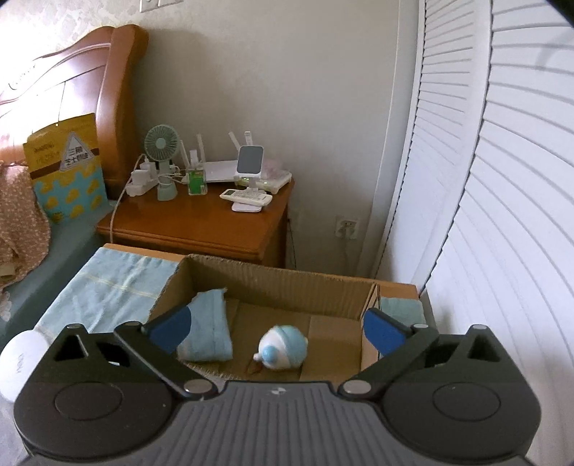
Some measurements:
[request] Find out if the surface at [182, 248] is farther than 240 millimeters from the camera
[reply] Yes.
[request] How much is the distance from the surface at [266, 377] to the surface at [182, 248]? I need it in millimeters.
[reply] 388 millimeters.
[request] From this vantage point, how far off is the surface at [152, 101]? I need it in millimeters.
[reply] 789 millimeters.
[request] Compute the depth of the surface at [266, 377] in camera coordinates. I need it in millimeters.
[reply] 254 millimeters.
